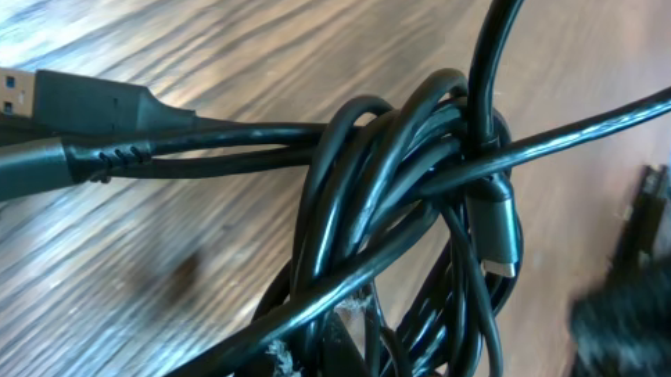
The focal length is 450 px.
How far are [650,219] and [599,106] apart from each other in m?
0.126

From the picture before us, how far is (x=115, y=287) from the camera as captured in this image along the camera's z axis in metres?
0.126

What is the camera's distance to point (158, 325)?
0.135m

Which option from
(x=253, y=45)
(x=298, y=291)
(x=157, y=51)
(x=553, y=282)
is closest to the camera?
(x=298, y=291)

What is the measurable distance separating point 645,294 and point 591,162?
284 mm

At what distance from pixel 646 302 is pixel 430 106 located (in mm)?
92

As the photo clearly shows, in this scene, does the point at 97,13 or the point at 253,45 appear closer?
the point at 97,13

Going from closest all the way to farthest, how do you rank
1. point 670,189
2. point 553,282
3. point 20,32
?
point 20,32 < point 553,282 < point 670,189

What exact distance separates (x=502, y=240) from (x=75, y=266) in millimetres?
112

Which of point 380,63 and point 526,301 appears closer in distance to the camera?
point 380,63

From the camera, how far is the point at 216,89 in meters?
0.146

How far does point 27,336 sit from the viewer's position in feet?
0.367

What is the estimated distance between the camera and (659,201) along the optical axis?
442mm

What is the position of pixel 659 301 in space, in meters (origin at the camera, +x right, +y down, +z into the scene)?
(0.090, 0.031, 0.130)

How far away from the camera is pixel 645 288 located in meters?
0.130

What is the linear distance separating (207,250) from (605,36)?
0.405 m

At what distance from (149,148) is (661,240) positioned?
473 mm

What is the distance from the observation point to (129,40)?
126 mm

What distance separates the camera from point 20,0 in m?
0.107

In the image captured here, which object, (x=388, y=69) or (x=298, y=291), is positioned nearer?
(x=298, y=291)

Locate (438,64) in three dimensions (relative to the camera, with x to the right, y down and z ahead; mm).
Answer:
(52, -64, 231)

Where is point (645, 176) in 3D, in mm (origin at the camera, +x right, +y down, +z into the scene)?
(318, -13, 476)

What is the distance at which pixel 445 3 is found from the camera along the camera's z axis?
233 millimetres
